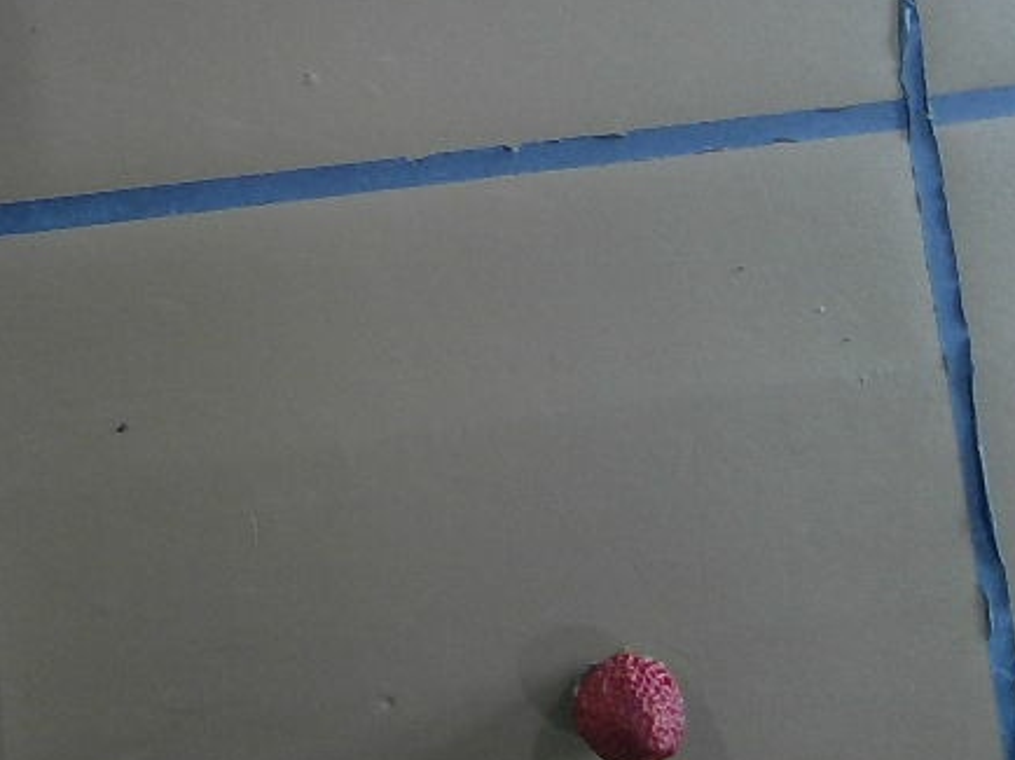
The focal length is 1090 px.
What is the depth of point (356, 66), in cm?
33.9
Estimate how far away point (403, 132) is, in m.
0.339
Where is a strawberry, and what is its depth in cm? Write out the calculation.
Location: (630, 707)
Endpoints: (583, 735), (680, 687)
Size in pixels = √((680 - 583)² + (735 - 687)²) = 108 px
Actual size ≈ 3.1 cm
Distance from the camera = focal length · actual size / size in pixels = 1090 · 3.1 / 108 = 31.3 cm
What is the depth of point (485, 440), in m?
0.333
